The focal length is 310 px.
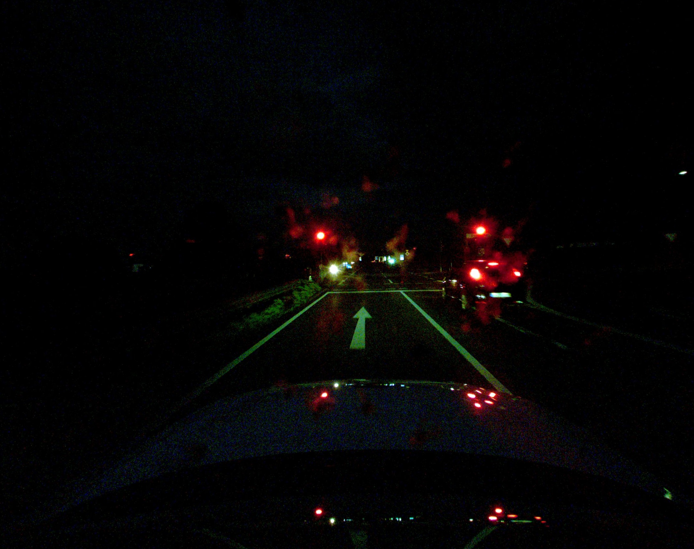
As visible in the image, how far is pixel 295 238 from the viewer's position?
4685 centimetres

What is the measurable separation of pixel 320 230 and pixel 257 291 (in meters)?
13.2

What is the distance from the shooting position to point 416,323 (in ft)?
24.0

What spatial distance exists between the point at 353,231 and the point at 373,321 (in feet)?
126

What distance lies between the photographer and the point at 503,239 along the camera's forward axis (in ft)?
66.1

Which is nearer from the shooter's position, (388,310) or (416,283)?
(388,310)

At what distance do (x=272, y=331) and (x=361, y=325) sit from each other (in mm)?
1984

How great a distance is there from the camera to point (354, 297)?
1273 centimetres

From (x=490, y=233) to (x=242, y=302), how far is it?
25.5 m

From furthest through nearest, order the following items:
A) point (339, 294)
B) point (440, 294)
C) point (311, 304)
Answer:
point (339, 294)
point (440, 294)
point (311, 304)

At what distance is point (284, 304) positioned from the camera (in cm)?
927

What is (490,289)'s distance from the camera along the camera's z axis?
7994 mm

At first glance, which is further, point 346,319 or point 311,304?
point 311,304

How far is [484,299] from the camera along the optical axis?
8235 millimetres

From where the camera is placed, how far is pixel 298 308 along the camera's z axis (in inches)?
394

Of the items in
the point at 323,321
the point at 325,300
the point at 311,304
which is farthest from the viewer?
the point at 325,300

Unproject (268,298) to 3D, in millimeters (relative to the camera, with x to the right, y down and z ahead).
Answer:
(-2490, 739, 9976)

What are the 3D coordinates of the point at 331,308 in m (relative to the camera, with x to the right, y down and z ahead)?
(-0.50, 1.06, 9.97)

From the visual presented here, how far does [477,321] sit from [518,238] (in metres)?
15.4

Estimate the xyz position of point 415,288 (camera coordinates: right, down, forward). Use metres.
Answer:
(3.67, 0.72, 16.34)

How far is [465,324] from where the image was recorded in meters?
7.06

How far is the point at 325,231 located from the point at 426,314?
14.1 meters

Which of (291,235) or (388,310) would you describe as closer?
(388,310)
